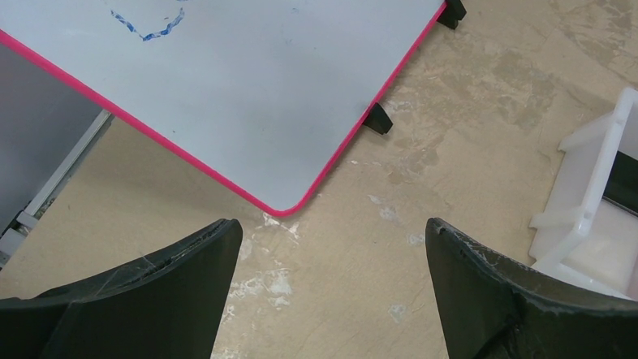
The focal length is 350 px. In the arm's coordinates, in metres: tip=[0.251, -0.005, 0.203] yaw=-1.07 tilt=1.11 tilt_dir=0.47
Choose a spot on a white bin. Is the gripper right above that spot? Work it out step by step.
White bin: at (613, 253)
Spot straight below the gripper: (330, 248)
Error right in the picture ≈ 0.279 m
Error up in the picture ≈ -0.005 m
Picture right, in the arm's axes = (cos(yaw), sin(yaw)) = (cos(-1.07), sin(-1.07)) = (0.480, -0.877)
Picture up, in the arm's axes = (-sin(yaw), cos(yaw)) = (0.877, 0.480)
Move = error right × picture right + error up × picture up = 0.279 × (0.480, -0.877) + (-0.005) × (0.877, 0.480) = (0.130, -0.247) m
Target = tip + move = (0.251, -0.005) + (0.130, -0.247) = (0.381, -0.252) m
Length of the move = √(0.130² + (-0.247)²) = 0.279 m
Lined up (within 0.02 m)? 0.279 ≥ 0.02, so no
